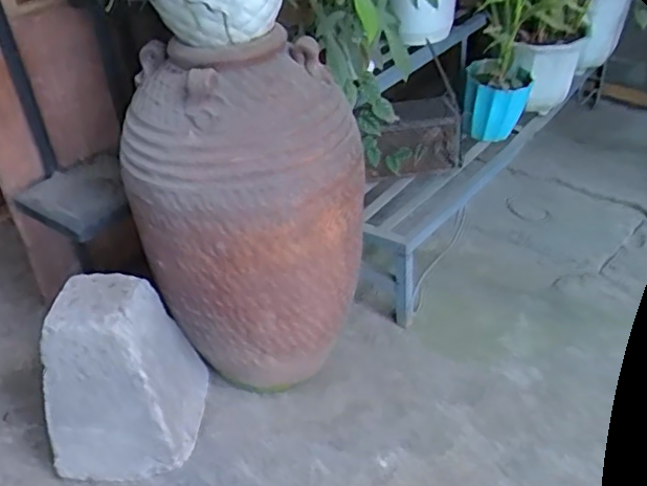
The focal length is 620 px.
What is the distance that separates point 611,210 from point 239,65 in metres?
1.169

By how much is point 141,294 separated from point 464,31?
102.8 centimetres

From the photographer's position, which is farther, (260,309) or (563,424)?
(563,424)

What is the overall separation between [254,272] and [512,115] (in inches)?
34.23

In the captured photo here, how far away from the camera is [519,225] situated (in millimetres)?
1583

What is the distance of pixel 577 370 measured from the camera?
3.898ft

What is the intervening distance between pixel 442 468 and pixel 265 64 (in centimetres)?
69.2

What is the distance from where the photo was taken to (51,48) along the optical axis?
3.776 ft

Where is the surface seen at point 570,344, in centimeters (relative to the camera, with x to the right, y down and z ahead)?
(49.6, 20.3, 124.4)

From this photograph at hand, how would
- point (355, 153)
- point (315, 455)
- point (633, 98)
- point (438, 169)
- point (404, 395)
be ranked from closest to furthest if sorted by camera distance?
point (355, 153) < point (315, 455) < point (404, 395) < point (438, 169) < point (633, 98)

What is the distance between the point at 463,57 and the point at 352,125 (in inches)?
27.48

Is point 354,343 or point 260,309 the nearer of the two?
point 260,309

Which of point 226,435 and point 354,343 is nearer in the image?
point 226,435

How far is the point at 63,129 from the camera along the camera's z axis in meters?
1.214

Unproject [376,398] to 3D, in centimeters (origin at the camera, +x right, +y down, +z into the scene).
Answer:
(9.8, 28.7, 114.1)

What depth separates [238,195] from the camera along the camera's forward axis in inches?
32.67

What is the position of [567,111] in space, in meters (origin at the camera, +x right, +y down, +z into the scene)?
(0.802, -0.431, 2.027)

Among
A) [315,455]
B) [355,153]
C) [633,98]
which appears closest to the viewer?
[355,153]

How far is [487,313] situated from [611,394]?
0.984ft

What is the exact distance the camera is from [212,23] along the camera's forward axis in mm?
789

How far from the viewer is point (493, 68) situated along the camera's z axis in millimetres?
1471

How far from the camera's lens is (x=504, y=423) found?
1077 mm

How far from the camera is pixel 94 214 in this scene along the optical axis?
1.060 meters
